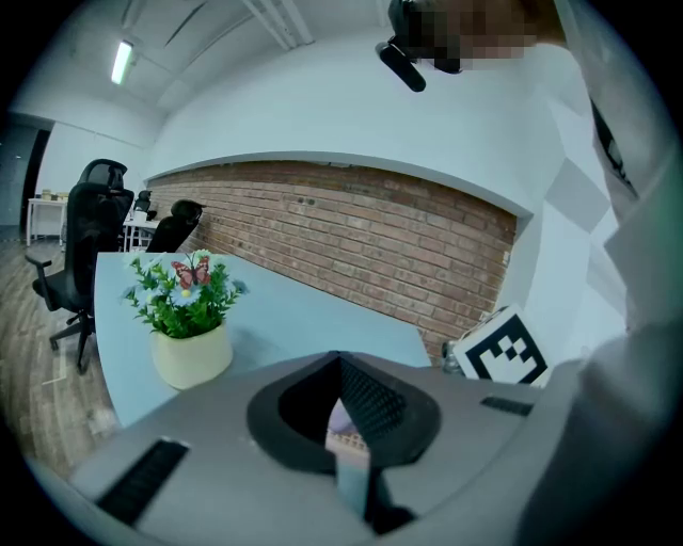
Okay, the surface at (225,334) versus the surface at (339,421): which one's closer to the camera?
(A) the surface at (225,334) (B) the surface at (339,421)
B
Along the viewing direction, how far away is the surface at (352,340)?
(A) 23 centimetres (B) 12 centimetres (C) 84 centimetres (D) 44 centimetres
D
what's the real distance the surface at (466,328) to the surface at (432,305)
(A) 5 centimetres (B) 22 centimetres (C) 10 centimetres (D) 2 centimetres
B
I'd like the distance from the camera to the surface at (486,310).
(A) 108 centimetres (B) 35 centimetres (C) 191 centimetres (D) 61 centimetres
D
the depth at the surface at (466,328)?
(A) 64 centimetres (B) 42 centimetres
A
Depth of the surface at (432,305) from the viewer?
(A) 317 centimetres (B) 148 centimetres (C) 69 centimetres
C
